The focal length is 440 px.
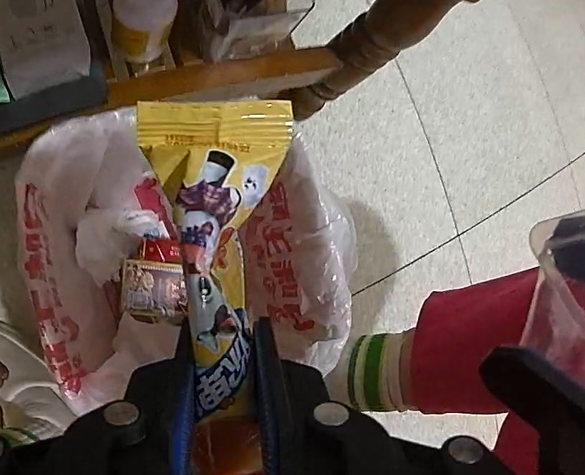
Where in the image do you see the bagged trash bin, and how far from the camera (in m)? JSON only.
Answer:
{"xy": [302, 269], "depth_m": 0.366}

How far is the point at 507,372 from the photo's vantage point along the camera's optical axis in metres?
0.08

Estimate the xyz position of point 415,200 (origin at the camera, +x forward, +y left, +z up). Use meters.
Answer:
(0.683, -0.199, 0.058)

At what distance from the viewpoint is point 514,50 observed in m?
0.86

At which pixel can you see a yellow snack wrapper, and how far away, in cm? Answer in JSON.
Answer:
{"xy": [212, 197], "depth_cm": 9.9}

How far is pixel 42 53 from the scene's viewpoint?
245 mm

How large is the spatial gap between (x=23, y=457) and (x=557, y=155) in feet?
3.65

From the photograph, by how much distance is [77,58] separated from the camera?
26.7 cm

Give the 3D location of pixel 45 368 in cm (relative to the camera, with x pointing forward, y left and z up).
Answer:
(38.3, 24.8, -13.8)

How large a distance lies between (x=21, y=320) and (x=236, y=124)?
0.46 metres

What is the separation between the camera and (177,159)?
10.0 cm

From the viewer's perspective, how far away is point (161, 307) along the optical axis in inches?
17.87

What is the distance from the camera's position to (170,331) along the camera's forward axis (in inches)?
16.22

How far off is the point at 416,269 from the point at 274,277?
345 millimetres

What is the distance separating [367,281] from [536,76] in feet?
2.33

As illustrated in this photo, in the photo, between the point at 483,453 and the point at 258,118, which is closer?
the point at 483,453

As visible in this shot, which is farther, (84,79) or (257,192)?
(84,79)

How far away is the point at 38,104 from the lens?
28.4 cm

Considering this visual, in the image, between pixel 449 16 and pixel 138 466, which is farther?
pixel 449 16
